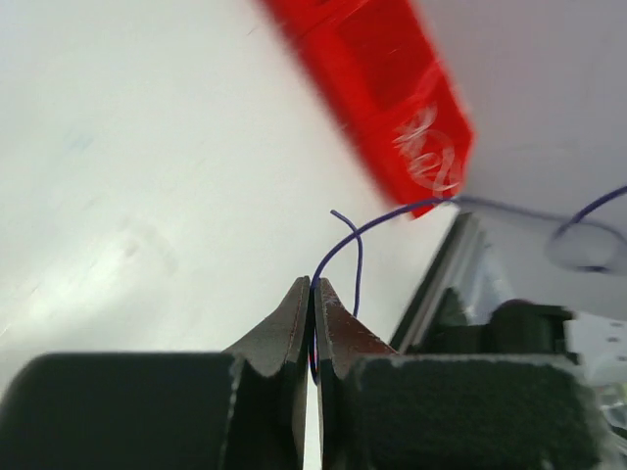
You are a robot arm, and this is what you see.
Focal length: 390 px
**Is the point at (214, 87) more than 0.53 m from where the picture was taken? Answer yes or no.**
No.

**How much distance separates the camera from the point at (167, 211)?**
0.260 m.

**Does the point at (230, 65) sit beyond the 0.7 m mark from the camera? Answer yes or no.**
No.

**Next, the distance between the point at (138, 286) and the point at (366, 101).**
0.293 m.

**i need the depth for the point at (129, 75)**
0.259 m.

**Between the point at (138, 286) and the point at (195, 167), what's closest to the camera?**
The point at (138, 286).

**Tell me how far into the scene the point at (366, 101) sits, measured from the camera.**
0.405 m.

**Now find how far the point at (129, 75) is from the point at (167, 211).**
0.096 m.

